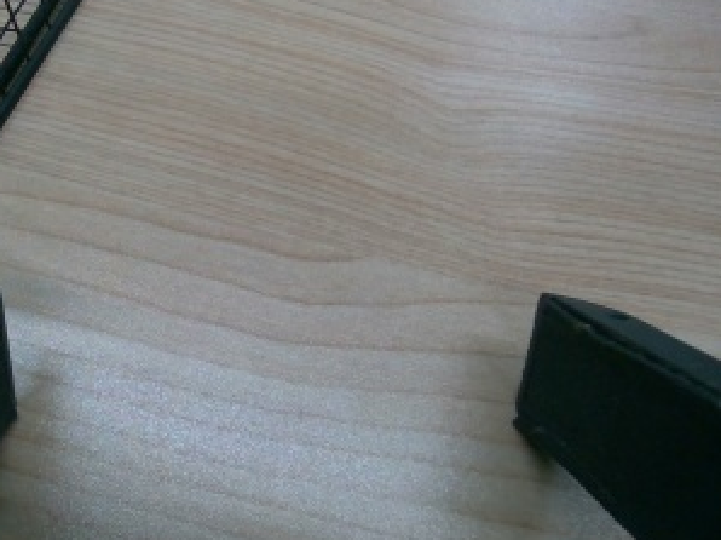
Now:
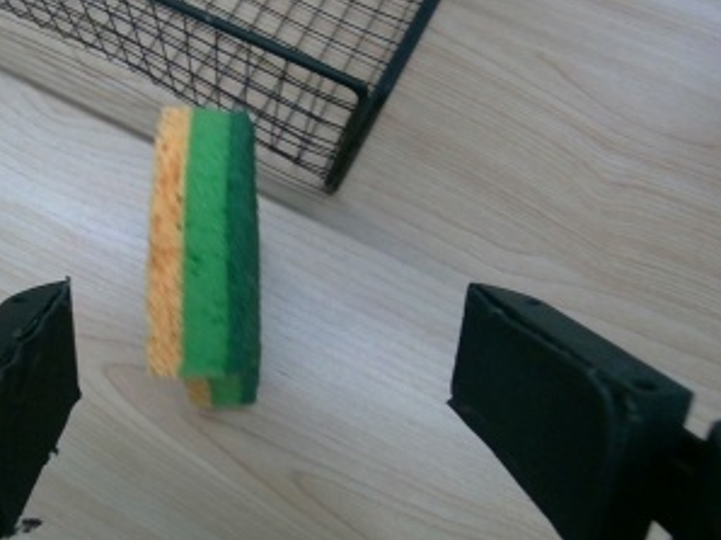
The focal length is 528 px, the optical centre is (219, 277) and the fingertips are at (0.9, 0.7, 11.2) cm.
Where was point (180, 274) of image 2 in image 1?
out of view
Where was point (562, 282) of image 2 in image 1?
[427, 299]
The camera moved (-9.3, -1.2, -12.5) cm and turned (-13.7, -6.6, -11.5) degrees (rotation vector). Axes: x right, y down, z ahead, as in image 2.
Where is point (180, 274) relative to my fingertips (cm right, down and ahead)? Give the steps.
Match in image 1: out of view, so can't triangulate
Depth by eye ≈ 12.8 cm
Right of the camera = (x - centre x) × depth / focal length = (180 - 219) × 12.8 / 528 = -0.9 cm
Down from the camera = (y - centre y) × depth / focal length = (274 - 277) × 12.8 / 528 = -0.1 cm
Offset = (right, down, depth) - fingertips = (-0.9, -0.1, 12.8) - (0.9, 0.7, 11.2) = (-1.8, -0.8, 1.6) cm
Would closing now pinch that exact spot? no
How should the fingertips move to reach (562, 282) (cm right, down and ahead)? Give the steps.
Match in image 1: (427, 299)
Lens distortion: small
Corrected for the turn = (427, 299) rotated by (13.7, 6.6, 11.5) degrees = (507, 220)
Parallax in y = 220 - 282 = -62 px
Pixels from centre = 220 - 277 = -57 px
Depth = (focal length × move down - pixels from centre × move ahead) / parallax = (528 × (-1.2) - (-57) × (-12.5)) / (-62) = (-633.6 - 712.5) / (-62) = -1346.1 / (-62) = 21.7 cm
Right of the camera = (x - centre x) × depth / focal length = (562 - 219) × 21.7 / 528 = 14.1 cm
Down from the camera = (y - centre y) × depth / focal length = (282 - 277) × 21.7 / 528 = 0.2 cm
Offset = (right, down, depth) - fingertips = (14.1, 0.2, 21.7) - (0.9, 0.7, 11.2) = (13.2, -0.5, 10.5) cm
Would closing now pinch that exact spot? no
